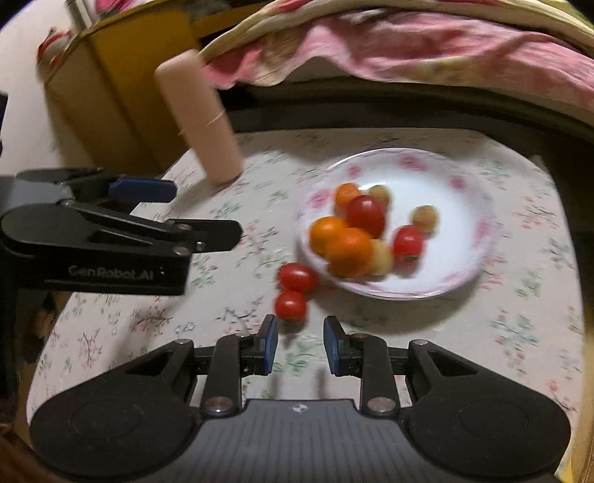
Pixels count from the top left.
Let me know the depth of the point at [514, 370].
151 millimetres
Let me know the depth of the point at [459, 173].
240 millimetres
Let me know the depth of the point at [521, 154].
267 millimetres
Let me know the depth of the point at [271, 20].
281 millimetres
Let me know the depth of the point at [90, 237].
83 millimetres
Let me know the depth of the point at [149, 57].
543 millimetres
